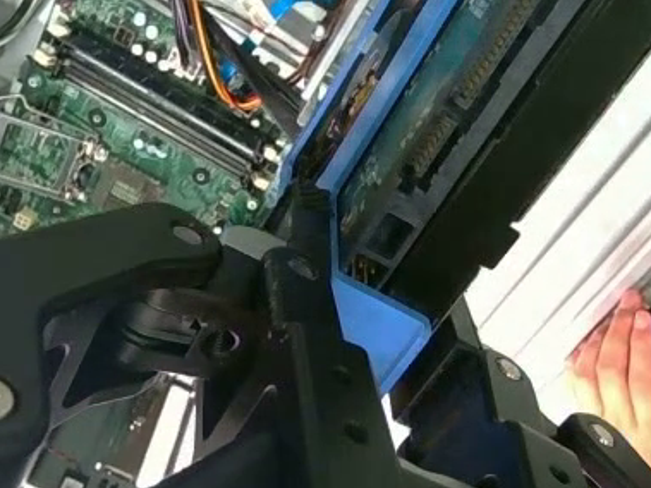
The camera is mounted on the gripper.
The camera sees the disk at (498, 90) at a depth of 113 mm.
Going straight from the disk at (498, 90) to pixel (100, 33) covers 364 mm.
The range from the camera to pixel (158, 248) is 102 mm.
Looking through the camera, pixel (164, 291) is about 102 mm away.
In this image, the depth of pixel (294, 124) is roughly 374 mm.
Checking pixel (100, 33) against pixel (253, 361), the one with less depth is pixel (253, 361).
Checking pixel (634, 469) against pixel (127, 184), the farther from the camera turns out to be pixel (127, 184).
